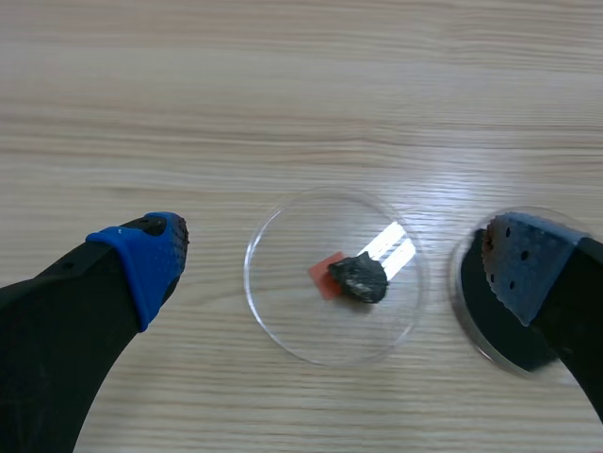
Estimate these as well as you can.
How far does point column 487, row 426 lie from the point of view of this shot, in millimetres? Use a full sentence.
Point column 487, row 426 lies at roughly 171 millimetres from the camera.
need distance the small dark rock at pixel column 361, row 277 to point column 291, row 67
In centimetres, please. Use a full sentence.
The actual distance between the small dark rock at pixel column 361, row 277 and point column 291, row 67 is close to 16 centimetres.
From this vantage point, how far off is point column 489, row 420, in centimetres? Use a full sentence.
Point column 489, row 420 sits 17 centimetres from the camera.
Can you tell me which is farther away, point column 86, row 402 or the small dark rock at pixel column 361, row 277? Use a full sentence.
Depth comparison of point column 86, row 402 and the small dark rock at pixel column 361, row 277: the farther is the small dark rock at pixel column 361, row 277.
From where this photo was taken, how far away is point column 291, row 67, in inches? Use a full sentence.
Point column 291, row 67 has a depth from the camera of 10 inches.
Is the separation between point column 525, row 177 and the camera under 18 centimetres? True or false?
false
